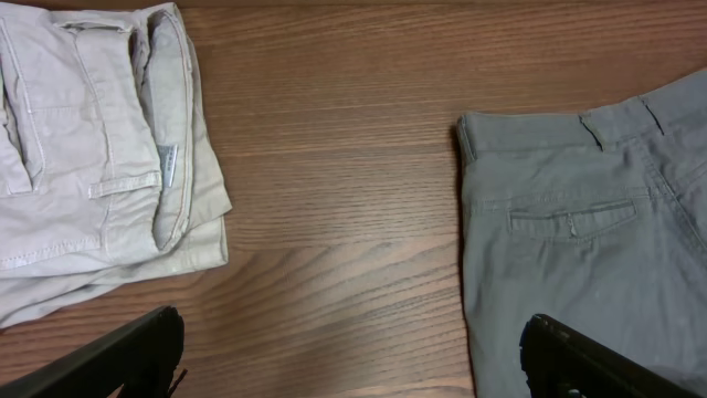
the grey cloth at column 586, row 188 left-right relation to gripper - Right
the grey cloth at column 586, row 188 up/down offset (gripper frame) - Down by 7 centimeters
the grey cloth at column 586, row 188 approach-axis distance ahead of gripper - 26 centimeters
